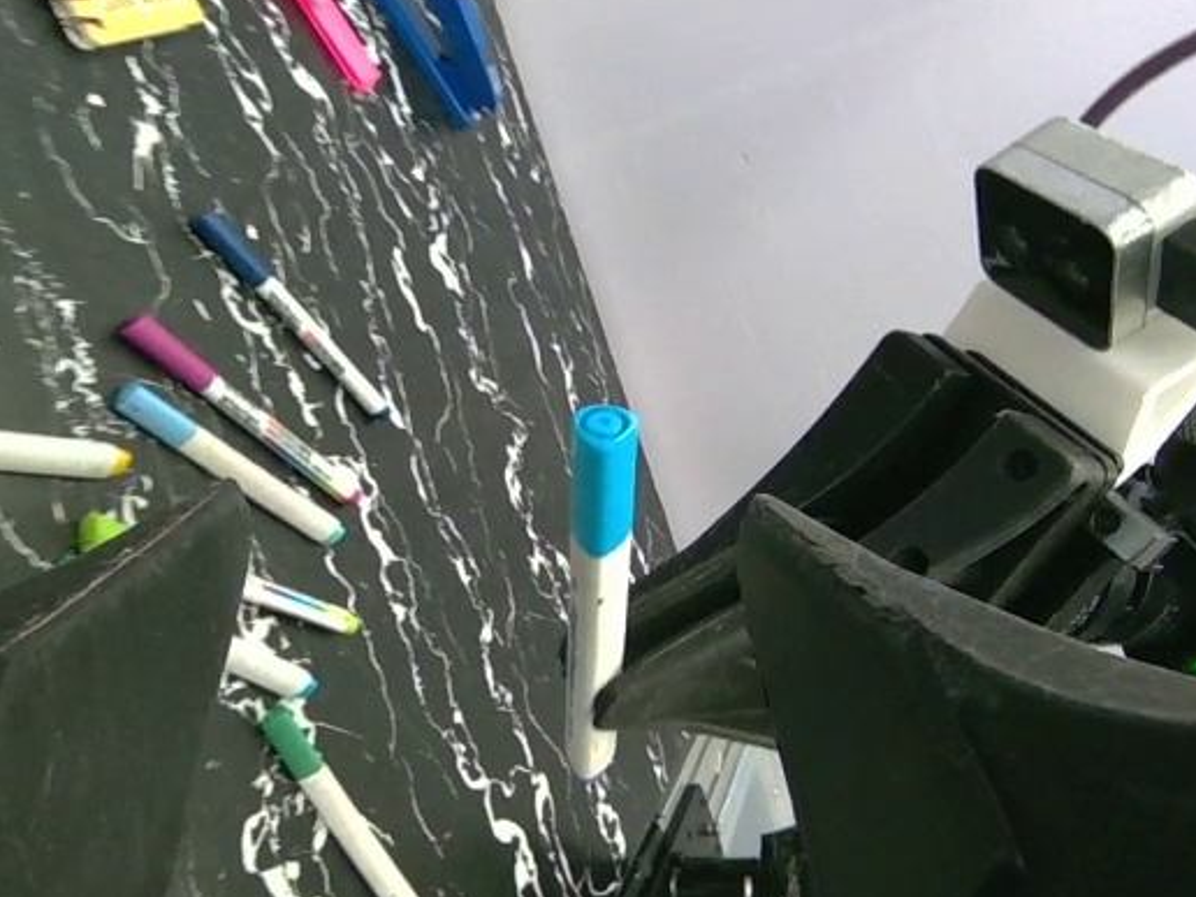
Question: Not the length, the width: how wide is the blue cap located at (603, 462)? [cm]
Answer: About 1.2 cm across.

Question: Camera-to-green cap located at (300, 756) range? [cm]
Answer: 36.5 cm or so.

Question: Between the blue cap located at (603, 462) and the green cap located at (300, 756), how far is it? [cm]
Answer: It's about 25.7 cm.

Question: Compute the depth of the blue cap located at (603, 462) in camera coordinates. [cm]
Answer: It's 16.9 cm away.

